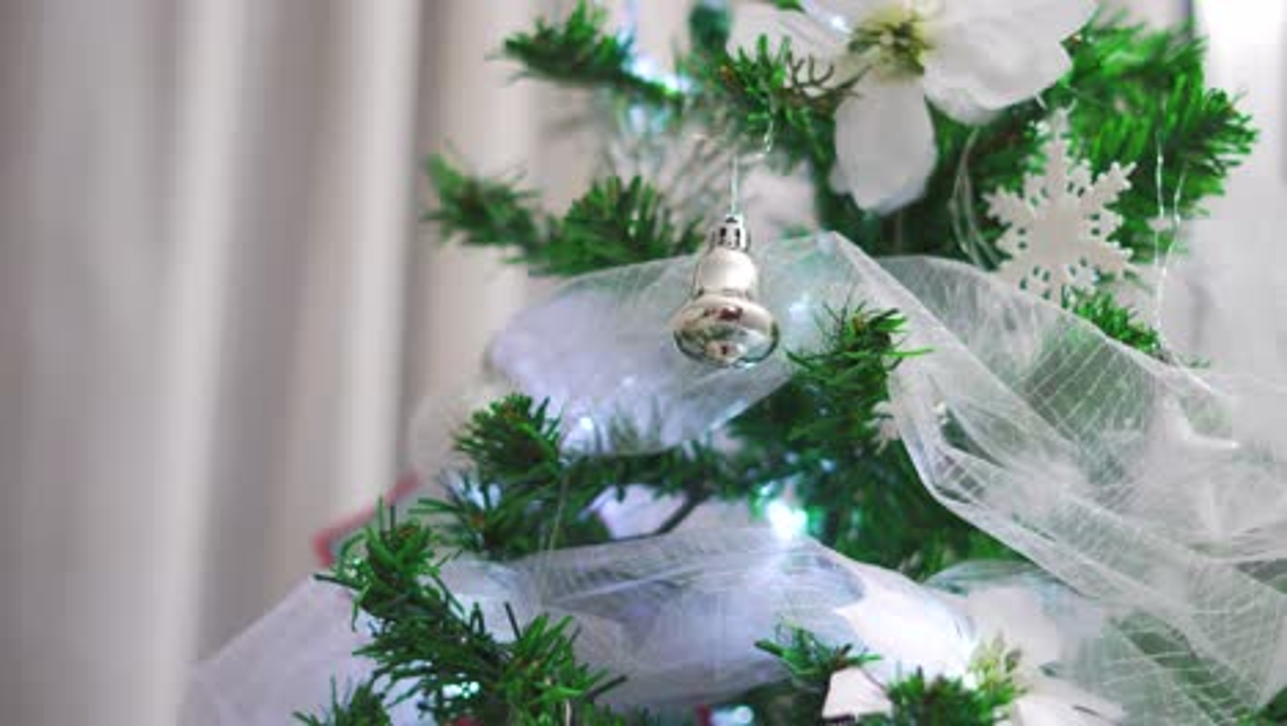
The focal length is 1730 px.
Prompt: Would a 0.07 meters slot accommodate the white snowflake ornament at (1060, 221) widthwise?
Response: Yep

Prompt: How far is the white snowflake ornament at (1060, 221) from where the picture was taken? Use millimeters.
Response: About 598 millimeters

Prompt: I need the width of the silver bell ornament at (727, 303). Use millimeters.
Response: About 29 millimeters

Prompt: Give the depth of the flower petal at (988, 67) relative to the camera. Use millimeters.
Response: About 590 millimeters

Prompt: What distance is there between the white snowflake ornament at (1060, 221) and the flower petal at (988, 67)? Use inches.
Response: About 2.3 inches

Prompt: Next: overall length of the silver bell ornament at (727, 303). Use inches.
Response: About 1.9 inches

